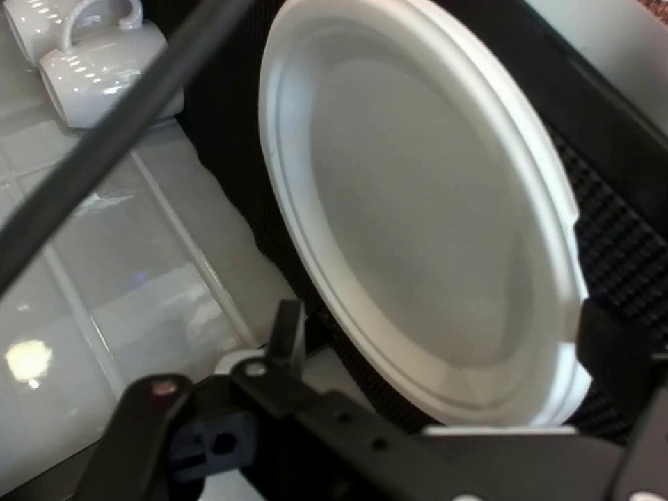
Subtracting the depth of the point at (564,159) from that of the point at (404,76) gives 3.1 centimetres.
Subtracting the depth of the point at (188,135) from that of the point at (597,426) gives -30.9 centimetres.
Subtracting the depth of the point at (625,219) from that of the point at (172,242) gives 31.1 centimetres.
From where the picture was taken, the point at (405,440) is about 8.5 centimetres away.
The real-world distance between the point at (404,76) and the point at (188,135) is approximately 36.8 centimetres.
